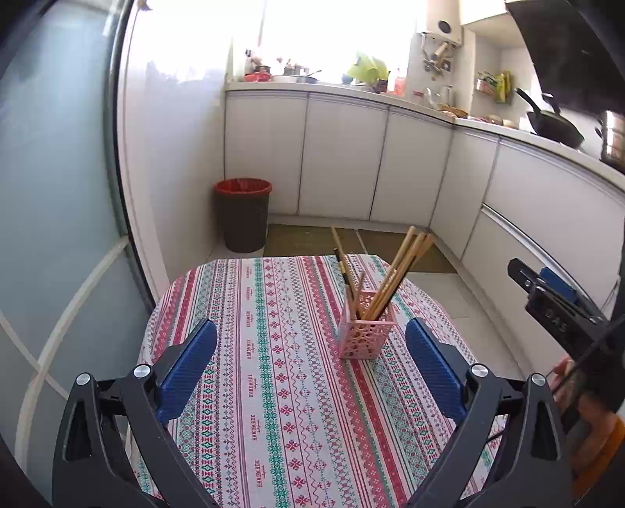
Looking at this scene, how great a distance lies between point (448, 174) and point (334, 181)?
65.2cm

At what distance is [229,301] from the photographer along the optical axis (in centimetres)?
47.5

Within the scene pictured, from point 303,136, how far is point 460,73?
1.361m

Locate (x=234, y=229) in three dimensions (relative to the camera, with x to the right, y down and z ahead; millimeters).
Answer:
(-345, -116, 1027)

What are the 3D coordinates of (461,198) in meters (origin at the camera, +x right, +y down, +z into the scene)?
(0.760, -0.294, 1.041)

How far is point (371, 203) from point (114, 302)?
124.4cm

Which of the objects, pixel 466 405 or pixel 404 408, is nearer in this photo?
pixel 466 405

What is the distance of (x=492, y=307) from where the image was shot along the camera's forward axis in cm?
82.1

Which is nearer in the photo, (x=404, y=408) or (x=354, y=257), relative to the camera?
(x=404, y=408)

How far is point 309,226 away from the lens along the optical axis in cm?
135.8

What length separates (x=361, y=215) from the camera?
4.359ft

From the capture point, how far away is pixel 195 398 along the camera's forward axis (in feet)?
0.938

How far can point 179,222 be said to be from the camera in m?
0.683

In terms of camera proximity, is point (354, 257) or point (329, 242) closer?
point (354, 257)

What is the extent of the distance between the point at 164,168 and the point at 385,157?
3.349 feet

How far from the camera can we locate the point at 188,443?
8.68 inches

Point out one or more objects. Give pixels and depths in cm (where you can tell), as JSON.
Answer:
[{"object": "red liner", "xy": [242, 185], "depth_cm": 111.7}, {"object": "glass door", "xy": [59, 195]}, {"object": "pink lattice holder", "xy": [366, 332], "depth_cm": 34.7}, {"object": "patterned tablecloth", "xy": [274, 371], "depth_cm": 35.1}]

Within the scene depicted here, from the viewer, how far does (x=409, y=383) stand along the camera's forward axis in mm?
344
